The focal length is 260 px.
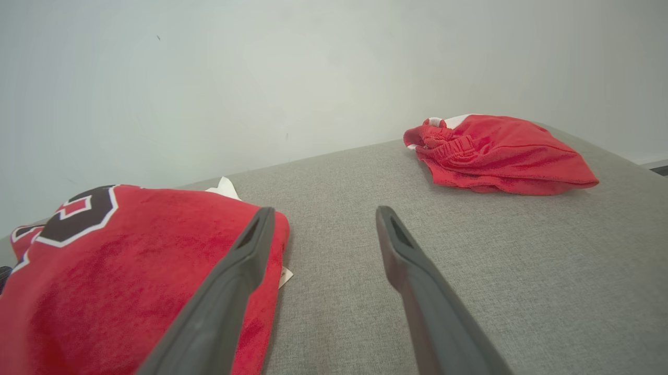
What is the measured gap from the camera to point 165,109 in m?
0.528

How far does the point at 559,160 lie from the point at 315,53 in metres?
0.428

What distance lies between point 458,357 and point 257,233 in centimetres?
6.8

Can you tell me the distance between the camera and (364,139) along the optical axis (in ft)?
1.917

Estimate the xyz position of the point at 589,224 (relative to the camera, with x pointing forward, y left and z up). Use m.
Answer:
(0.203, -0.212, -0.031)

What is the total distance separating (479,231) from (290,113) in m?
0.442

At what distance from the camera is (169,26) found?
0.456 meters

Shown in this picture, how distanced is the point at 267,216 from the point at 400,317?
0.410ft

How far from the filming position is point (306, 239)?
0.803ft

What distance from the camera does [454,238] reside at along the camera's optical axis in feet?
0.698

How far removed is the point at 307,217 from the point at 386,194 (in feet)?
0.294

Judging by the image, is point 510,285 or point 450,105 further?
point 450,105

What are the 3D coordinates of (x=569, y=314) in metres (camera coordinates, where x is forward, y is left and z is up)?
(0.151, -0.146, -0.079)

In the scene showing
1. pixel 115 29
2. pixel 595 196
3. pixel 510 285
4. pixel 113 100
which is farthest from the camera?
pixel 113 100

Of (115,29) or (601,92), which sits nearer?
(115,29)

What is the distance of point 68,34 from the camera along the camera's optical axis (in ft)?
1.478

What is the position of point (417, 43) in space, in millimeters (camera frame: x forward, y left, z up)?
(491, -163, 279)

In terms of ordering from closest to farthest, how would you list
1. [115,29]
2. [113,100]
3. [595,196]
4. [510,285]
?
[510,285], [595,196], [115,29], [113,100]

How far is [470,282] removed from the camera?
0.592 feet

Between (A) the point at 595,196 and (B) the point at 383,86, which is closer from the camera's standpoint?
(A) the point at 595,196

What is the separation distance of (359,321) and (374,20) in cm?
50.3

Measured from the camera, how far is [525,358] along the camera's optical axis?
138 mm

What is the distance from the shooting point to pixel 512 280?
0.175 metres
